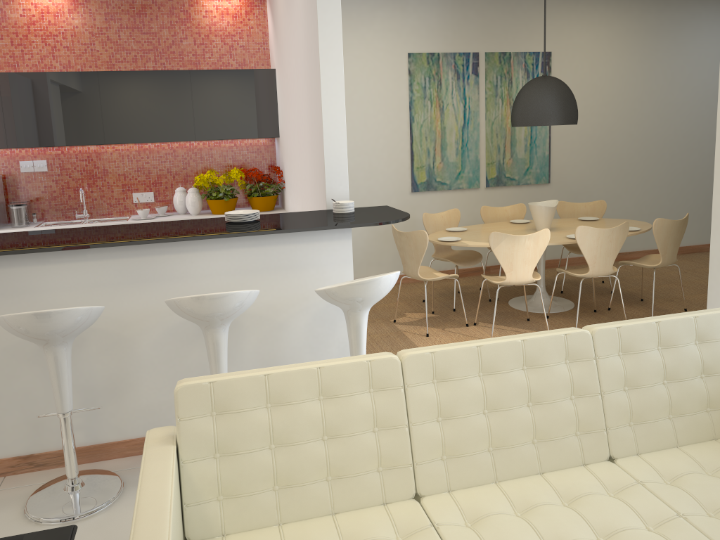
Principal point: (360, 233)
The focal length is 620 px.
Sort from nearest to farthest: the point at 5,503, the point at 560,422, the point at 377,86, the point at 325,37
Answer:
the point at 560,422 → the point at 5,503 → the point at 325,37 → the point at 377,86

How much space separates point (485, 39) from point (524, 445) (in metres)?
5.51

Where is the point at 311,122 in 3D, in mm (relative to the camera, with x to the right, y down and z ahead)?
(-350, -793, 4464)

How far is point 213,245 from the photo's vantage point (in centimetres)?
339

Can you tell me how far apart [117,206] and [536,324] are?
163 inches

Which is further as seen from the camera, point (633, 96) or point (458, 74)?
point (633, 96)

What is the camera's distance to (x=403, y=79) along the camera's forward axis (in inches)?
265

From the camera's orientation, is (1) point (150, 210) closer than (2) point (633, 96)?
Yes

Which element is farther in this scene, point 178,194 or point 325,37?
point 178,194

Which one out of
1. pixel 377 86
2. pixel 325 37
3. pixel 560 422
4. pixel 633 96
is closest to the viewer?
pixel 560 422

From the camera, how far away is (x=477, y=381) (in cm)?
229

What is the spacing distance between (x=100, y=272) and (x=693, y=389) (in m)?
2.84

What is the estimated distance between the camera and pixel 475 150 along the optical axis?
23.1 ft

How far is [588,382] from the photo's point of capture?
239cm

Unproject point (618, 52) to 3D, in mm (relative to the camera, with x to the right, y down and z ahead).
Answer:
(3052, -2136, 7352)

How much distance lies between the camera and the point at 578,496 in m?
2.16

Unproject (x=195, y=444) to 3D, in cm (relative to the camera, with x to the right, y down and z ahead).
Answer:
(-54, 69, 203)

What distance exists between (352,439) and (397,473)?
20 cm

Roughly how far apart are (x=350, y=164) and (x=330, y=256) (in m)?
3.26

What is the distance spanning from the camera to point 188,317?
295 cm

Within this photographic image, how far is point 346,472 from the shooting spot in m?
2.13

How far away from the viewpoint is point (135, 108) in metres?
5.75

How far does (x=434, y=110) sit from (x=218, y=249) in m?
4.06
